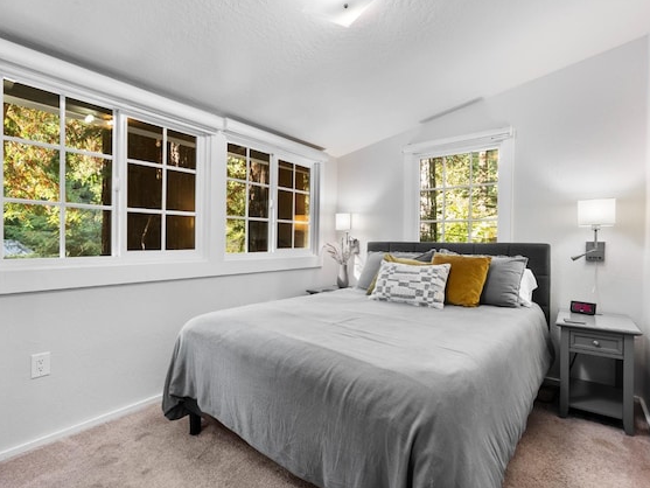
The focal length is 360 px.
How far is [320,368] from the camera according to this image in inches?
57.1

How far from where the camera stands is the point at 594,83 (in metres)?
2.75

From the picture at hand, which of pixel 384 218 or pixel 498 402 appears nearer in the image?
pixel 498 402

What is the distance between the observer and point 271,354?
162cm

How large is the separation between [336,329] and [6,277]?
1.74 metres

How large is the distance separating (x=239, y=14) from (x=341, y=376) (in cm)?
193

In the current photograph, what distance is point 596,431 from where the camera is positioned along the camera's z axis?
2.20 m

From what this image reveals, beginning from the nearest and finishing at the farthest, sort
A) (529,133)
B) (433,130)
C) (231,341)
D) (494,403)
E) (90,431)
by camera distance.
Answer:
1. (494,403)
2. (231,341)
3. (90,431)
4. (529,133)
5. (433,130)

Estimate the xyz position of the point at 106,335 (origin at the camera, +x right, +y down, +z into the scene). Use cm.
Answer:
(-138, 58, 231)

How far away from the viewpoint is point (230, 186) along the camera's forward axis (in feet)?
10.5

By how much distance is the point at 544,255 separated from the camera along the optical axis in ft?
9.39

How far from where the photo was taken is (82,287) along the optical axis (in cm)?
219

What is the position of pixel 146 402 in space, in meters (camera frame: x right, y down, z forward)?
(-1.24, 1.10, 2.53)

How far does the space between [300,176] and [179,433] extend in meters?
2.69

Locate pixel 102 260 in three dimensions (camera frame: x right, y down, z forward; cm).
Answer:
(-144, 11, 235)

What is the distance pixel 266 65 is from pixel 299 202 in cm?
172

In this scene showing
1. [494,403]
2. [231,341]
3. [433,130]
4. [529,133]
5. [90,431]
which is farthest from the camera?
[433,130]

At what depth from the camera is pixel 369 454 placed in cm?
124

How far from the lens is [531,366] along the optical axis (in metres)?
2.01

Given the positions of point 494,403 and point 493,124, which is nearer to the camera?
point 494,403

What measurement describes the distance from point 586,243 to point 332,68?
2.30 meters

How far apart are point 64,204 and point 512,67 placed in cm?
325

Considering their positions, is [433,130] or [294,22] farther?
[433,130]
